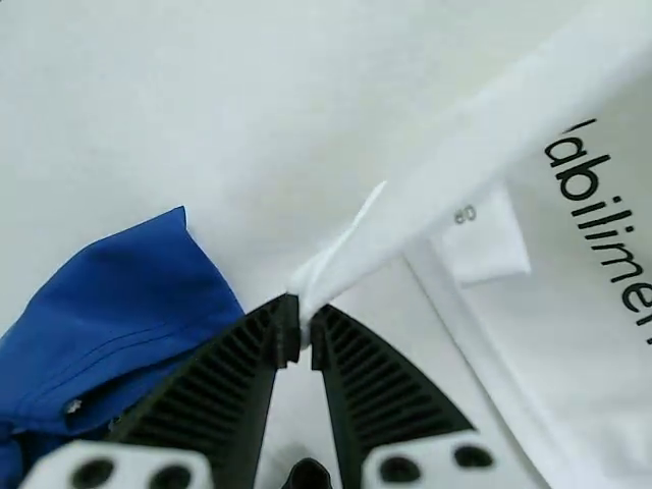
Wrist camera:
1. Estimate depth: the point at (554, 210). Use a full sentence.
The point at (554, 210) appears at a camera distance of 197 millimeters.
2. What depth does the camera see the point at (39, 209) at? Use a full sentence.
The image puts the point at (39, 209) at a depth of 265 millimeters.
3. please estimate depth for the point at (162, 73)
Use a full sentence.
The depth of the point at (162, 73) is 237 millimeters.
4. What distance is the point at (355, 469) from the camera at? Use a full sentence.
By my estimate, the point at (355, 469) is 77 millimeters from the camera.
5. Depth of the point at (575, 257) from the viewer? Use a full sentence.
Along the camera's viewing axis, the point at (575, 257) is 196 millimeters out.
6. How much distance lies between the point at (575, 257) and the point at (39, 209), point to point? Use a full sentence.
Measured in 3D, the distance from the point at (575, 257) to the point at (39, 209) is 280 millimeters.
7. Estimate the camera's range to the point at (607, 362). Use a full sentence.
The distance between the lens and the point at (607, 362) is 198 millimeters.
